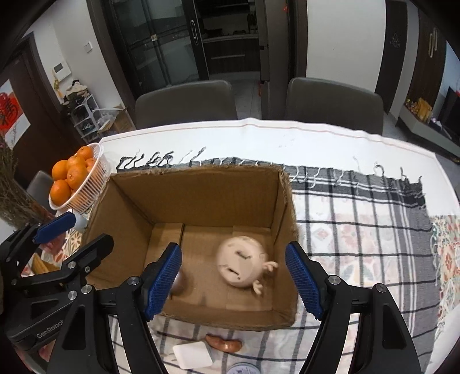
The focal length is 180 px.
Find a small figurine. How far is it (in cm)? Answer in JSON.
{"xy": [243, 261], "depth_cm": 22.1}
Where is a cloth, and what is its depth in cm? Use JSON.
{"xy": [366, 227], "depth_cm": 26.3}
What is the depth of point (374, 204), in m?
0.28
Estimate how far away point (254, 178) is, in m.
0.18
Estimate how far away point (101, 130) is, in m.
1.21
